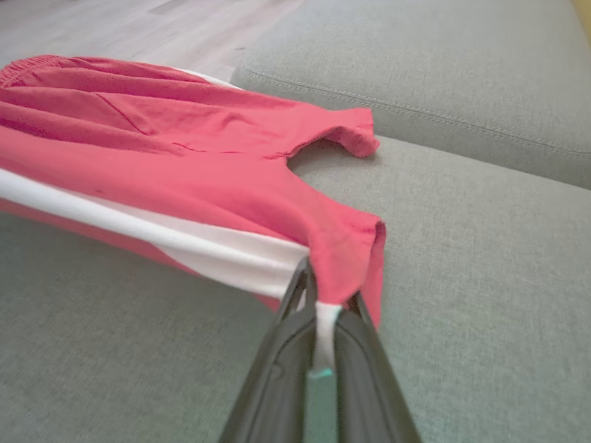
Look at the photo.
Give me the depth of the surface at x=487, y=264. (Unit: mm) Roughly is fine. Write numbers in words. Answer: Two hundred twenty-four millimetres
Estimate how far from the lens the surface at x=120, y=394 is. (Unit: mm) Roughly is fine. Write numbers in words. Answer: One hundred sixty-nine millimetres
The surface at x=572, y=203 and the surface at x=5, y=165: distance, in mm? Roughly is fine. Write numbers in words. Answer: Four hundred millimetres
